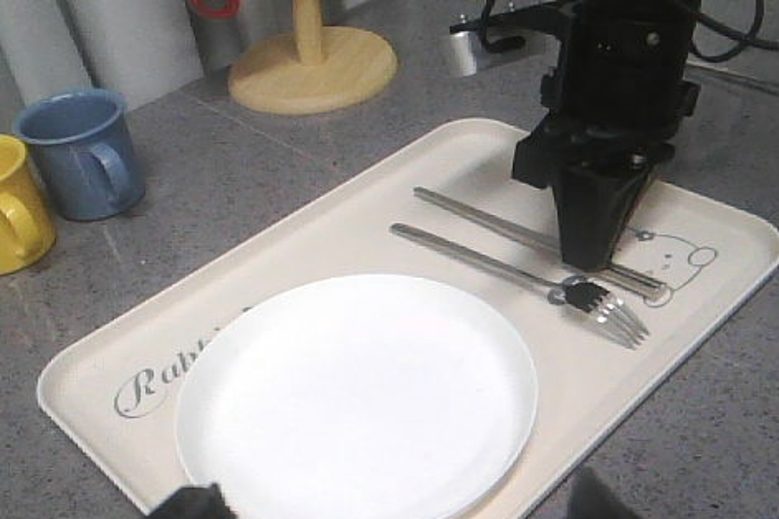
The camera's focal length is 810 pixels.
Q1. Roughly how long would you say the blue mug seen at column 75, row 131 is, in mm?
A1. 92 millimeters

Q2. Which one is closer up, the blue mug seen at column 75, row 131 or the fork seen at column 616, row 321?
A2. the fork

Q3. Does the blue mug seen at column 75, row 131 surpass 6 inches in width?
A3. no

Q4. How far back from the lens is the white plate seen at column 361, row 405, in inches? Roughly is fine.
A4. 17 inches

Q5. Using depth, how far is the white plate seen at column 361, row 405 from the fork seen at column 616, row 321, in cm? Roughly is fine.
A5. 15 centimeters

